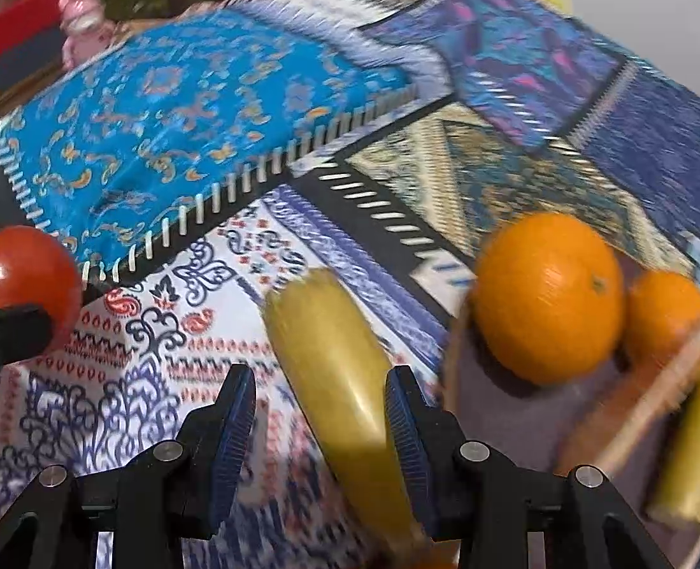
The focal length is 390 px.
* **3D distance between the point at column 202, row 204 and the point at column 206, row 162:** 0.046 m
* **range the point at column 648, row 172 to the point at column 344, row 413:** 0.341 m
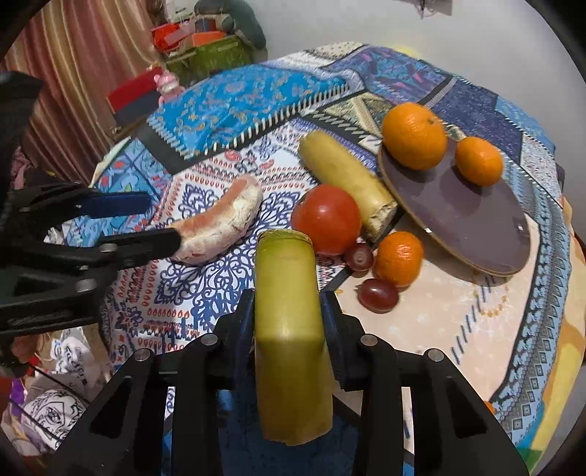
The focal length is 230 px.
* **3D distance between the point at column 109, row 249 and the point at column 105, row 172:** 0.281 m
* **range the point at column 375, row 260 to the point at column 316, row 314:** 0.073 m
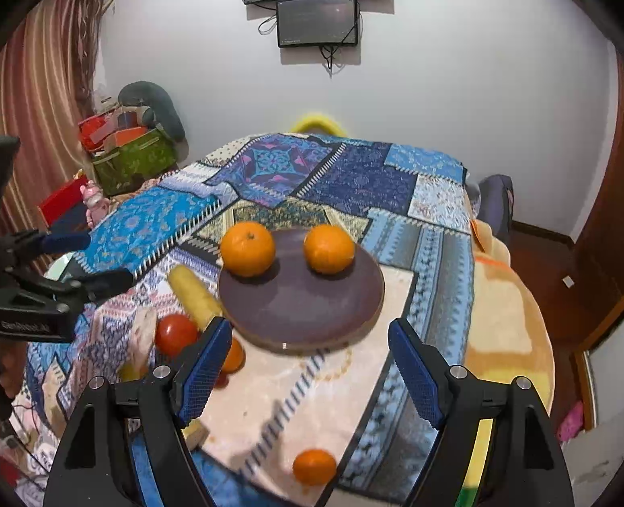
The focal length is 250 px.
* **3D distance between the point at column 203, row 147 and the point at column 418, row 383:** 1.731 m
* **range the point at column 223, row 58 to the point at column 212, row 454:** 1.610 m
